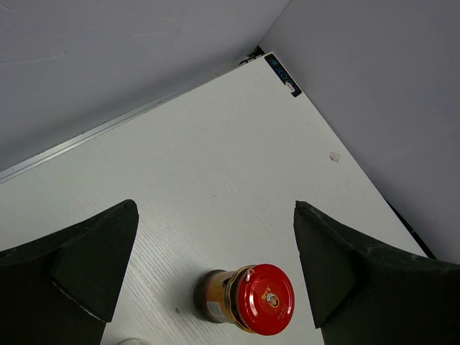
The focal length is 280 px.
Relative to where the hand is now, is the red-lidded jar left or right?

Right.

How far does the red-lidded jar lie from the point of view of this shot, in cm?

~26.6 centimeters.

